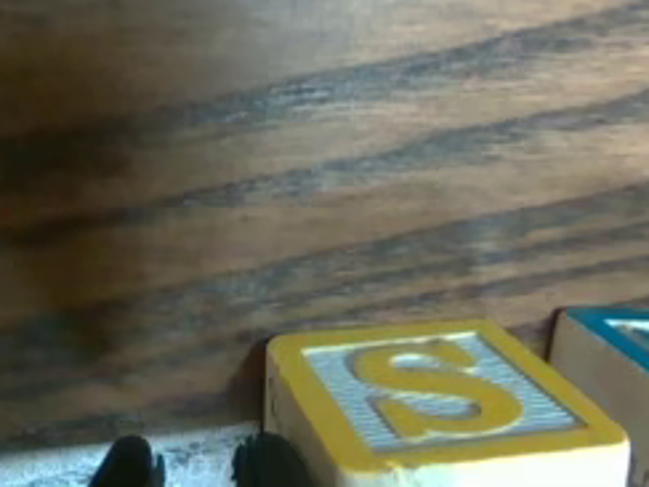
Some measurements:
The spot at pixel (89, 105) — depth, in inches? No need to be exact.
4 inches
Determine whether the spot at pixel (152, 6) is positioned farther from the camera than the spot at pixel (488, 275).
no
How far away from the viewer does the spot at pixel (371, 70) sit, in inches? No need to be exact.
4 inches
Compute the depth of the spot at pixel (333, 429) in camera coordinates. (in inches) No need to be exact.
3 inches
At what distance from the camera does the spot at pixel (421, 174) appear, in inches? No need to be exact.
4 inches
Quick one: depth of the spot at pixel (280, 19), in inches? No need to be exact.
4 inches
